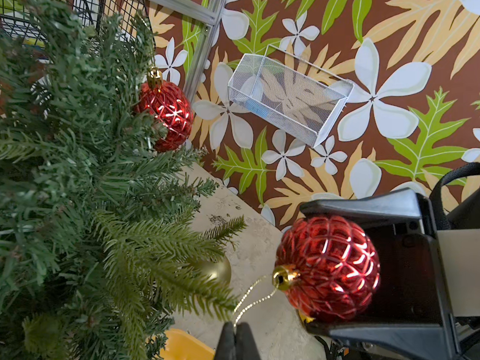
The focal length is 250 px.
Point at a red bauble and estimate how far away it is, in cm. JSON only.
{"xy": [327, 265], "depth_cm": 11.8}
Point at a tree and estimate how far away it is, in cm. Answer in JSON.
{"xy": [74, 276], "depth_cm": 16.3}
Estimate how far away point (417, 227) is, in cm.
16.8
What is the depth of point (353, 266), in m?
0.118
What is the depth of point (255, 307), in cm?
53.4
